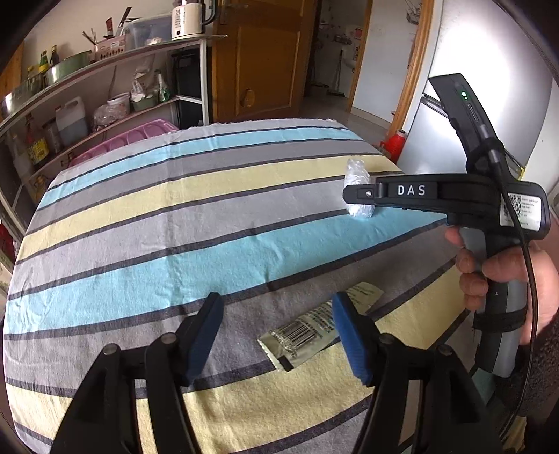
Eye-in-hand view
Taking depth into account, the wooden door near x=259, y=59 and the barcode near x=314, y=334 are 1.360 m apart.
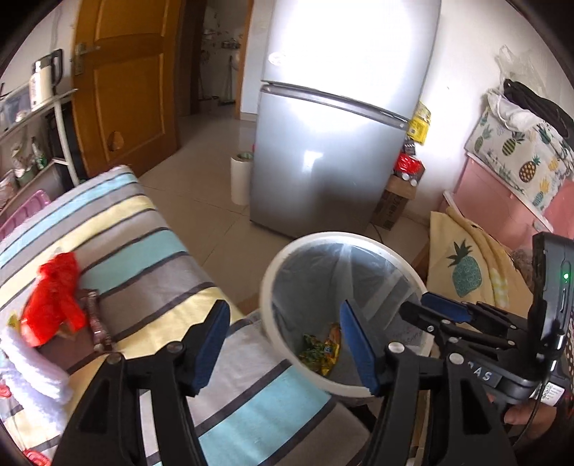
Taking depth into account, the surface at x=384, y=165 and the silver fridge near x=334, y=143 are 0.173 m apart.
